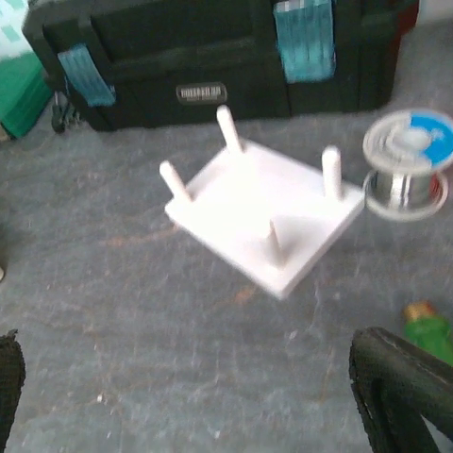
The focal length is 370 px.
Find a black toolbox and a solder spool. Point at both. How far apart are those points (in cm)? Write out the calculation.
Black toolbox: at (149, 63), depth ≈ 37.8 cm
Solder spool: at (409, 145), depth ≈ 27.3 cm
Offset in the image plane ≈ 22.9 cm
Depth offset = 37.8 − 27.3 = 10.5 cm
Total distance = √(offset in the image plane² + depth offset²) = √(22.9² + 10.5²) = 25.2 cm
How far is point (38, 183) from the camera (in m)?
0.54
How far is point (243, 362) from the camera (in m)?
0.29
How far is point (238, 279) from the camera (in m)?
0.33
